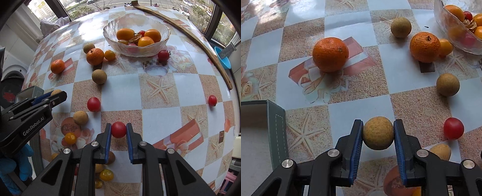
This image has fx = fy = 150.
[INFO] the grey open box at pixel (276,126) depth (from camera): 133 millimetres.
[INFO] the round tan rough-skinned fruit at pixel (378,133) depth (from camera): 107 millimetres.
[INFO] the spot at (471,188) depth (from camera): 46 millimetres.
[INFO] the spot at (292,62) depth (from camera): 175 millimetres.
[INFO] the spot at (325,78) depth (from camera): 168 millimetres.
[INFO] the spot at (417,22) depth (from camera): 188 millimetres.
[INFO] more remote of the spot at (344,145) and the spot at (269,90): The spot at (269,90).
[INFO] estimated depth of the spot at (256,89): 167 millimetres.
